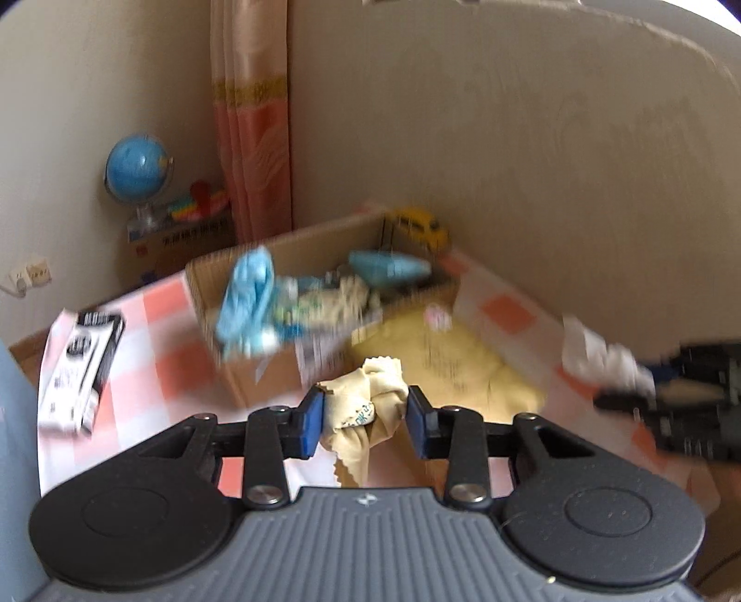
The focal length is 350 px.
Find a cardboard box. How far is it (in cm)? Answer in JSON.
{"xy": [310, 251], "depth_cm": 36.3}
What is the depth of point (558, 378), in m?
0.31
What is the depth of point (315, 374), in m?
0.28
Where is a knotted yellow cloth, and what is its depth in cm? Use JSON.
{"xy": [366, 402], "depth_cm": 13.3}
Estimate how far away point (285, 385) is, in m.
0.27
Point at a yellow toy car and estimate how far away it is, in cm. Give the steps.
Location: (417, 222)
Edges: (401, 209), (447, 248)
Apparent size = sqrt((447 - 401)^2 + (248 - 209)^2) = 60 px
True size: about 8.6 cm
Distance from the camera = focal length * true size / apparent size = 350 * 8.6 / 60 = 50.2 cm
